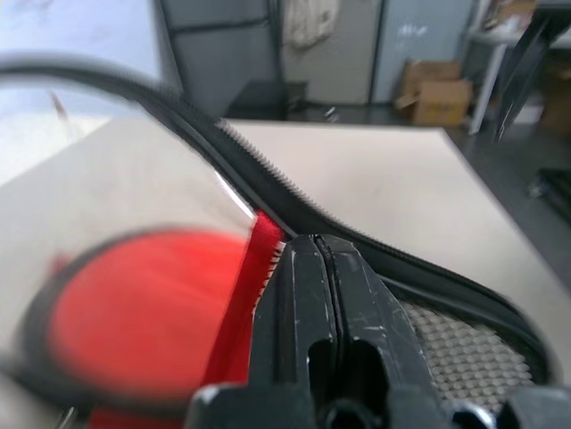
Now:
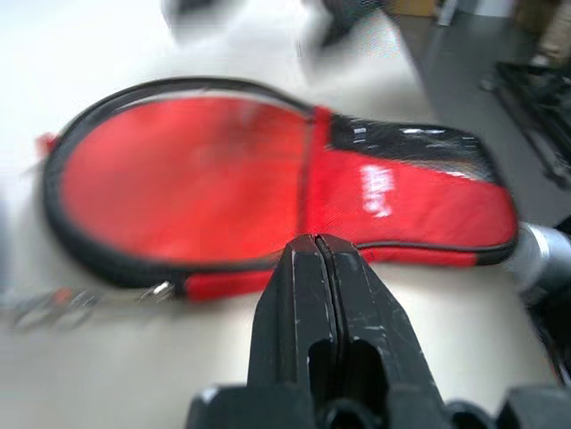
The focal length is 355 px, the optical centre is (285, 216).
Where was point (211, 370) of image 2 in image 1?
out of view
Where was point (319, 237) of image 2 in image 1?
on the gripper
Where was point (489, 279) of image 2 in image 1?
out of view
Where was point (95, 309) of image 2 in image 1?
out of view
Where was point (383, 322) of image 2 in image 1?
on the gripper
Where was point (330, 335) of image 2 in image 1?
on the gripper
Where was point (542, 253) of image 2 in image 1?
out of view
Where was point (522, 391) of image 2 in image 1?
on the gripper
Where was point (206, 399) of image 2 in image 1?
on the gripper
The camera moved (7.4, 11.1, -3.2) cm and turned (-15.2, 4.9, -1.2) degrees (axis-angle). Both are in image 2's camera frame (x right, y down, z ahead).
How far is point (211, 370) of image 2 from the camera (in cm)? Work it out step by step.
In image 1: out of view, so can't triangulate
Estimated depth ≈ 14.4 cm
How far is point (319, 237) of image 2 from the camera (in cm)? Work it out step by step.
In image 1: it moves with the camera, so can't triangulate
Estimated depth ≈ 9.0 cm
